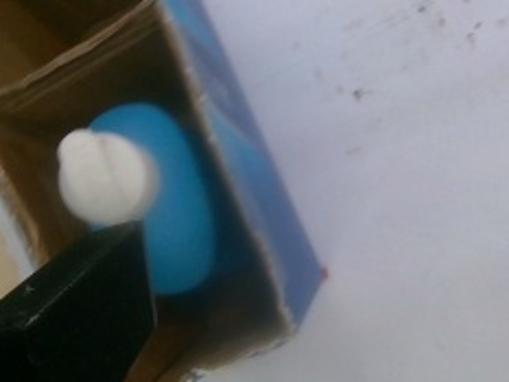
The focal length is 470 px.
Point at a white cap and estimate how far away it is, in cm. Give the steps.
Pixel: (110, 173)
Edge pixels: (60, 177), (158, 177)
Span in the image = 158 − 60 = 98 px
Physical span ≈ 3.3 cm
Depth = focal length × physical span ÷ span in the image = 470 × 3.3 ÷ 98 = 15.8 cm
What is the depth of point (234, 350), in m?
0.203
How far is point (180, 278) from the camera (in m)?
0.204
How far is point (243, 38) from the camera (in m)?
0.350
